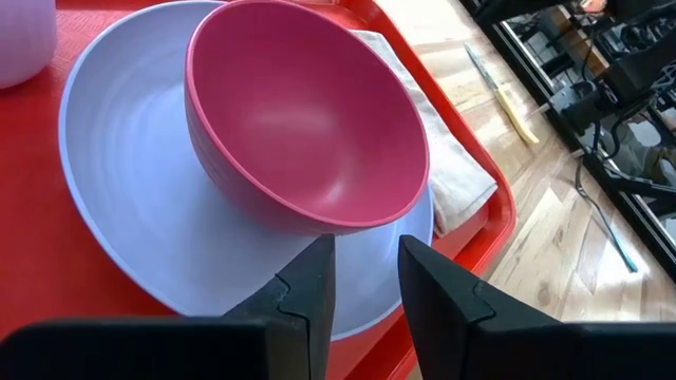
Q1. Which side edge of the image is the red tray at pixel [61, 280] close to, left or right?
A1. Left.

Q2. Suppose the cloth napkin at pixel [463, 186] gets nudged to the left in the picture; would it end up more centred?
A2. Yes.

